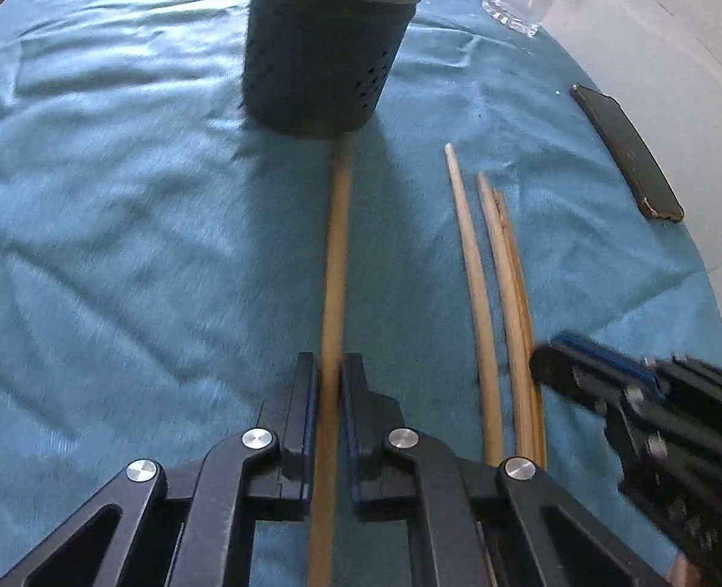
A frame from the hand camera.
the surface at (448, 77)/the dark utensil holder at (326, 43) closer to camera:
the dark utensil holder at (326, 43)
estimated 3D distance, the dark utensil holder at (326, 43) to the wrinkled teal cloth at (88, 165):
12.3 cm
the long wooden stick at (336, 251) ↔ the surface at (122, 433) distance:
10.7 cm
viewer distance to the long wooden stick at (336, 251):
15.1 cm
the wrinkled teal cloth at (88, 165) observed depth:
13.5 cm
